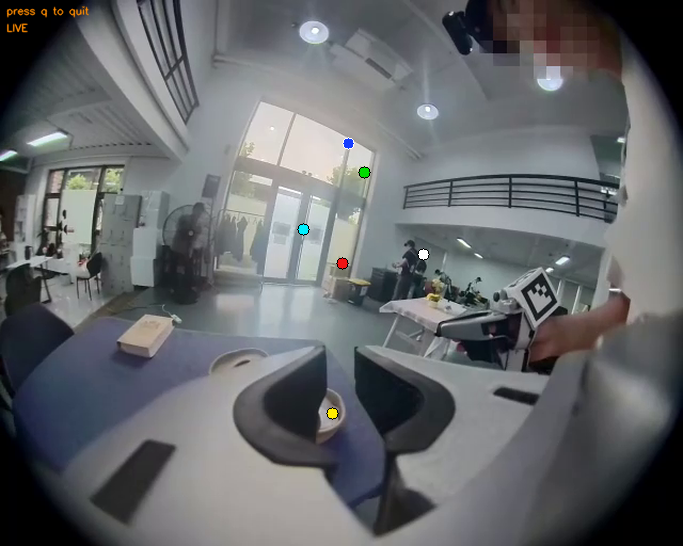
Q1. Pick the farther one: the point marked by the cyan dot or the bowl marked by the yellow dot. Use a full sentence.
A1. Ranking the point marked by the cyan dot and the bowl marked by the yellow dot by depth, the farther comes out as the point marked by the cyan dot.

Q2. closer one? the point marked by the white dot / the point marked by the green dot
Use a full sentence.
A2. Between the point marked by the white dot and the point marked by the green dot, the lens is nearest to the point marked by the green dot.

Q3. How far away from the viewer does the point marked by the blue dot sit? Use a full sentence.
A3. The camera sees the point marked by the blue dot at a depth of 4.03 m.

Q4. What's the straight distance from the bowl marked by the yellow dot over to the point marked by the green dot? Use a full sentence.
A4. The distance of the bowl marked by the yellow dot from the point marked by the green dot is about 5.47 m.

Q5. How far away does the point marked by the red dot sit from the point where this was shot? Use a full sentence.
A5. In camera coordinates, the point marked by the red dot has a depth of 4.78 m.

